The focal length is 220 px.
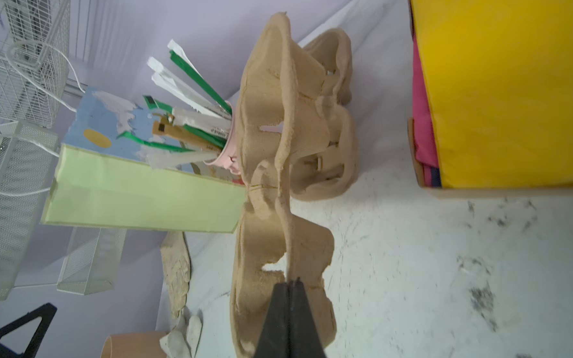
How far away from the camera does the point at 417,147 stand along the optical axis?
0.587ft

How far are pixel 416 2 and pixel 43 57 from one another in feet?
1.55

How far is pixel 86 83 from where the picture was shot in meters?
0.61

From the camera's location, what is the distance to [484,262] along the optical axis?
0.18 meters

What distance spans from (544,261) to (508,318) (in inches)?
1.83

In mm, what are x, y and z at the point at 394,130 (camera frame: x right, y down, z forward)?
(125, -53, 248)

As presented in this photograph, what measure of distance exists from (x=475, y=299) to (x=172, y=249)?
0.69 m

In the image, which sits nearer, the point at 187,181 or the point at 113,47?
the point at 187,181

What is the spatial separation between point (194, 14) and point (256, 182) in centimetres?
41.7

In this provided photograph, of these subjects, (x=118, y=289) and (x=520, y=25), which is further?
(x=118, y=289)

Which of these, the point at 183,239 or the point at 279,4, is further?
the point at 183,239

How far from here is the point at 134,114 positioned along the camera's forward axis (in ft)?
1.24

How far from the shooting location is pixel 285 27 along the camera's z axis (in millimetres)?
118

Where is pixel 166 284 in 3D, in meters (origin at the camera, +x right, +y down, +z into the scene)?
(-0.336, 0.276, 0.622)

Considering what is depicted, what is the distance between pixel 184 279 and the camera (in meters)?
0.54

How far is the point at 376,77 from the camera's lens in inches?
10.87

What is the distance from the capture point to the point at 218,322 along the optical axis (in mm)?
427
